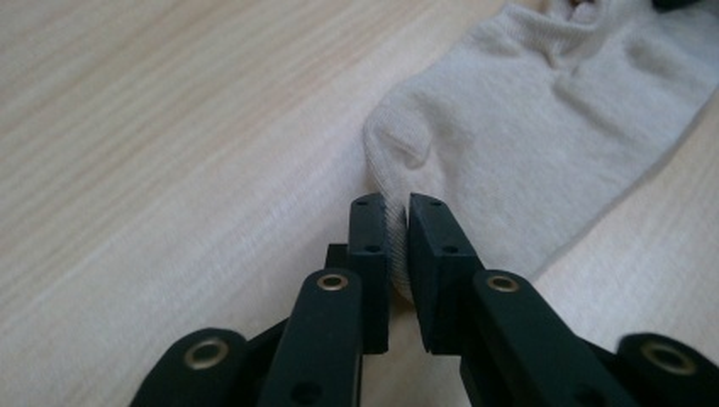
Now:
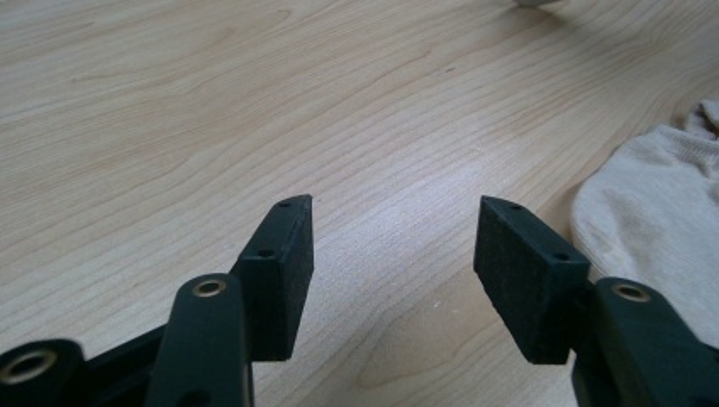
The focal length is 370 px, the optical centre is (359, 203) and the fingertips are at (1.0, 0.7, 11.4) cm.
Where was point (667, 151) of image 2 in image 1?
[512, 38]
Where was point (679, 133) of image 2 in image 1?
[527, 13]
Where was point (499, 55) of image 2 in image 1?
out of view
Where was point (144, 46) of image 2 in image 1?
out of view
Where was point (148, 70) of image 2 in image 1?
out of view
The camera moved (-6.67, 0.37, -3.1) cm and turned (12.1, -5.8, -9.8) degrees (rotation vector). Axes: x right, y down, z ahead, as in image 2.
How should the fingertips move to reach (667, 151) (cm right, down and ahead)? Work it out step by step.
Match in image 1: (512, 38)
Lens distortion: small
With the camera's turn undone = (512, 38) rotated by (-12.1, 5.8, 9.8) degrees = (566, 149)
Shift in x = 566 − 667 = -101 px
Pixels from centre = 566 − 359 = 207 px
Depth = (focal length × move right − pixels from centre × move ahead) / shift = (370 × (-6.67) − 207 × (-3.1)) / (-101) = (-2467.9 − (-641.7)) / (-101) = -1826.2 / (-101) = 18.1 cm
Right of the camera ≈ 15.3 cm
Down from the camera ≈ -2.6 cm
From the fingertips = (right, down, depth) − fingertips = (15.3, -2.6, 18.1) − (1.0, 0.7, 11.4) = (14.3, -3.3, 6.7) cm
Would closing now pinch that exact spot? no
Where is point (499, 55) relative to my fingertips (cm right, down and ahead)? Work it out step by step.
Match in image 1: out of view, so can't triangulate
Depth ≈ 23.0 cm
Right of the camera = (x − centre x) × depth / focal length = (499 − 359) × 23.0 / 370 = 8.7 cm
Down from the camera = (y − centre y) × depth / focal length = (55 − 203) × 23.0 / 370 = -9.2 cm
From the fingertips = (right, down, depth) − fingertips = (8.7, -9.2, 23.0) − (1.0, 0.7, 11.4) = (7.7, -9.9, 11.6) cm
Would closing now pinch that exact spot? no
